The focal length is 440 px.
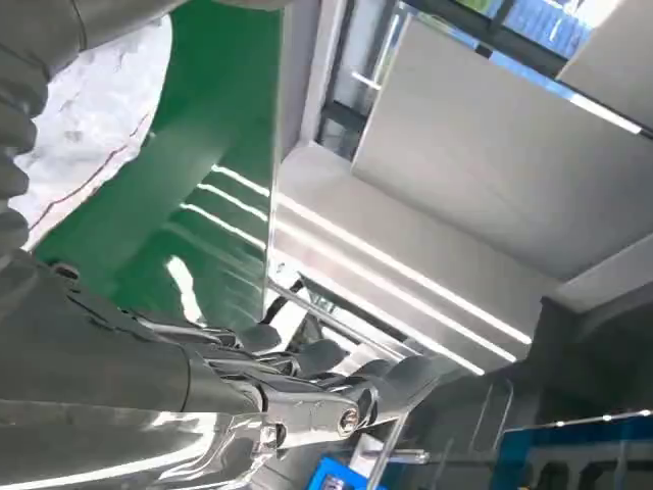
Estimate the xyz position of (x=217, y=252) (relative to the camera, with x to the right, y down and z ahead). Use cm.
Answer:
(-31.7, 2.3, 129.5)

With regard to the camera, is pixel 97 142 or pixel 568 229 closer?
pixel 97 142

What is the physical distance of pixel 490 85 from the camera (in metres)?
2.92

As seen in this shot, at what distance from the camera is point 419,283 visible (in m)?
3.94

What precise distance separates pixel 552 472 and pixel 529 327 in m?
1.50

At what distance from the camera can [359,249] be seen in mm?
3943

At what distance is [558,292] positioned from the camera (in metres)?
3.88

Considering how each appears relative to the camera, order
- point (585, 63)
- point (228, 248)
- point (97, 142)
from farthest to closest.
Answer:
point (585, 63) > point (228, 248) > point (97, 142)

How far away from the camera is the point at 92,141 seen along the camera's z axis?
0.40 meters

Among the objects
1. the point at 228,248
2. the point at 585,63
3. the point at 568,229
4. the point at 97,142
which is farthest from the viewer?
the point at 568,229

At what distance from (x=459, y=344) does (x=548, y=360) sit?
754mm

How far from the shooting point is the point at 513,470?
290.7 cm

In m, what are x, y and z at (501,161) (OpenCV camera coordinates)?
(1.316, -0.625, 3.314)

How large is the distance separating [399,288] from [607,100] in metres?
2.09

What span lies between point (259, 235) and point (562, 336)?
3.37 m

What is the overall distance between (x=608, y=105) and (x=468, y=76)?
86.1 centimetres

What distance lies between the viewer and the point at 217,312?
5.281ft

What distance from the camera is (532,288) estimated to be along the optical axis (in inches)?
157.43

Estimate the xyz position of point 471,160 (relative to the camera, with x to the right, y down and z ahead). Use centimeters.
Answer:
(112.7, -65.1, 341.8)

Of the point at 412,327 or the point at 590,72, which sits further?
the point at 412,327

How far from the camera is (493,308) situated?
12.732 feet

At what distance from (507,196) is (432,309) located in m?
1.16

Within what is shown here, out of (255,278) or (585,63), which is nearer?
(255,278)
